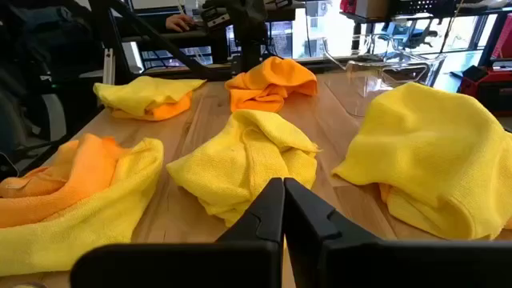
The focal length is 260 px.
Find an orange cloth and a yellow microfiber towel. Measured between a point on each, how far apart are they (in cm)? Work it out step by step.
Orange cloth: at (40, 194), depth ≈ 25.6 cm
Yellow microfiber towel: at (430, 147), depth ≈ 28.4 cm
Gap in the image plane ≈ 41.1 cm
Depth gap = 28.4 - 25.6 = 2.8 cm
Distance = √(gap in the image plane² + depth gap²) = √(41.1² + 2.8²) = 41.2 cm
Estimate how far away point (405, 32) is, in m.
3.039
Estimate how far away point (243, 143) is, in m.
0.331
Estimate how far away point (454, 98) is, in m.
0.302
